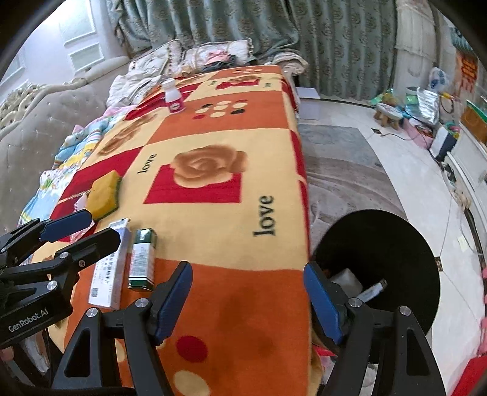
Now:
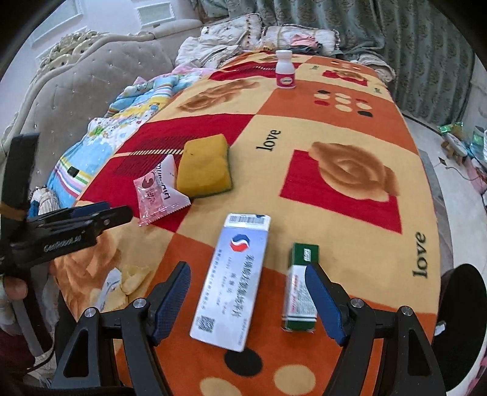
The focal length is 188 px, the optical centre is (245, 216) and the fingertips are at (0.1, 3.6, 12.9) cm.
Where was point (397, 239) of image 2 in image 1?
[235, 208]
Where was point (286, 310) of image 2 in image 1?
[130, 274]
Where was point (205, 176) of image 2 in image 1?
[99, 203]
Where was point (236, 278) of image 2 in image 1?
[108, 260]
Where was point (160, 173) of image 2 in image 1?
[76, 208]
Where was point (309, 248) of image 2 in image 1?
[144, 231]
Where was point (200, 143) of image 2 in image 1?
[101, 180]
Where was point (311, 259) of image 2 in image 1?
[144, 238]
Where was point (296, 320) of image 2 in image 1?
[132, 280]
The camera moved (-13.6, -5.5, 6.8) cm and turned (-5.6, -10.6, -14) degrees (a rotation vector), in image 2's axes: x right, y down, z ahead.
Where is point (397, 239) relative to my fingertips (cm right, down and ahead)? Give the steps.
Same point in image 1: (235, 208)
Lens distortion: too large to triangulate
Depth by eye ≈ 15.8 cm
Right of the camera ≈ 17.1 cm
Down from the camera ≈ 2.6 cm
Offset = (right, down, depth) − fingertips = (17.1, 2.6, 15.8) − (0.1, 3.6, 12.9) = (17.0, -1.0, 2.9) cm
Between the fingers? no
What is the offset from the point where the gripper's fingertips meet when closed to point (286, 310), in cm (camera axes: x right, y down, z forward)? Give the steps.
Same point in image 1: (130, 274)
Lens distortion: too large to triangulate
Depth by eye ≈ 13.1 cm
Right of the camera ≈ 3.3 cm
Down from the camera ≈ 7.3 cm
Offset = (right, down, depth) − fingertips = (3.3, 7.3, 13.1) − (0.1, 3.6, 12.9) = (3.2, 3.7, 0.2) cm
Between the fingers? no
